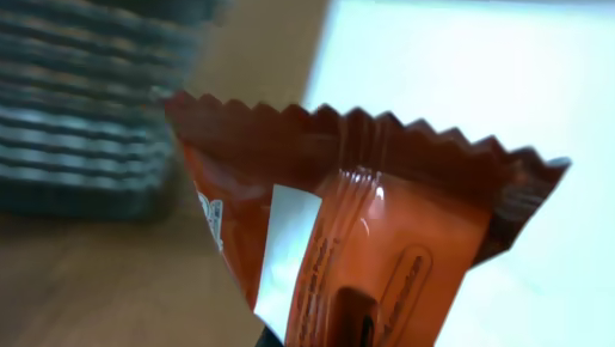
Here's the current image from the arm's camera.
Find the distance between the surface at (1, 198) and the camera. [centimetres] 43.0 centimetres
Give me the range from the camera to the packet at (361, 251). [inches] 2.7 inches
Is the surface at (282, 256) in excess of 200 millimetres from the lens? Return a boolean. false
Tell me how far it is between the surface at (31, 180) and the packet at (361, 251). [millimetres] 464 millimetres
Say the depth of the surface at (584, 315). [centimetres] 25.4 centimetres
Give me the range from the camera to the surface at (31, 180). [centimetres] 42.4 centimetres
